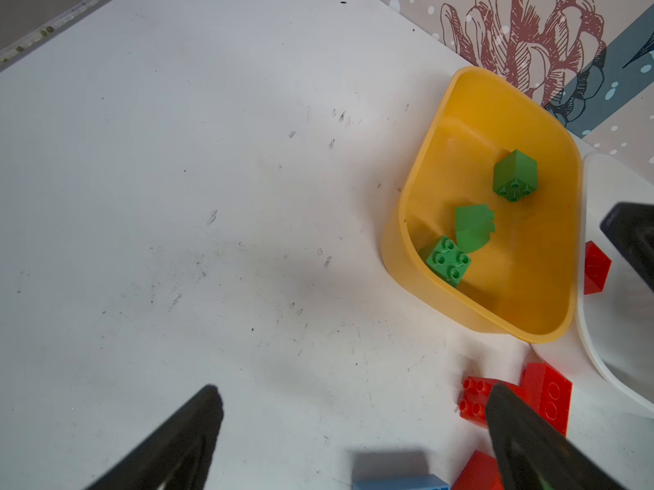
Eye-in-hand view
How far is the fingertip position from the green brick at (516, 179)? A rough figure will do. Answer: roughly 0.29 meters
For the white container at (628, 356), what's the left/right correction for the gripper? A rough figure will do. Answer: About 0.30 meters to the right.
After going 0.34 meters forward, am I still short of the yellow container at (516, 293)? Reply YES or NO. Answer: NO
how far do the fingers have to go forward to get to the white container at (628, 356)
A rough figure will do. Answer: About 0.15 meters along the axis.
How far sideways must you move the gripper to be aligned with the yellow container at (516, 293)? A rough figure will do. Answer: Approximately 0.16 meters to the right.
